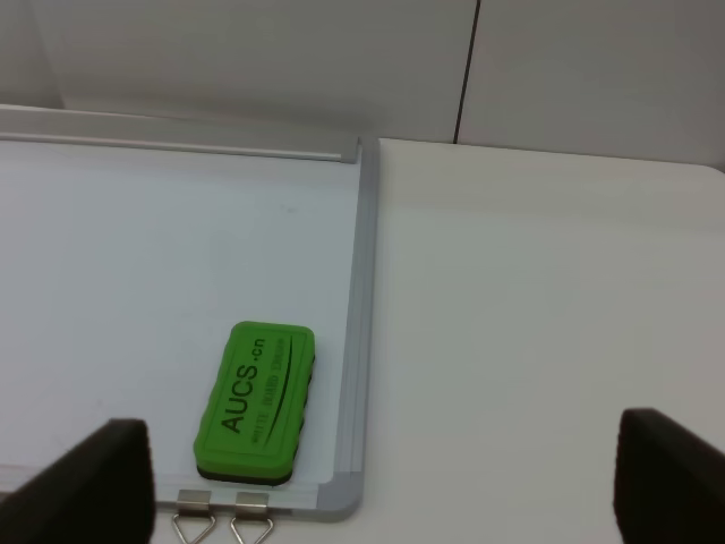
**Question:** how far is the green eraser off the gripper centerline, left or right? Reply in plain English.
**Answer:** Just about 0.061 meters left.

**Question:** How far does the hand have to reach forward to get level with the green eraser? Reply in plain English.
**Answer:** The green eraser: 0.265 meters.

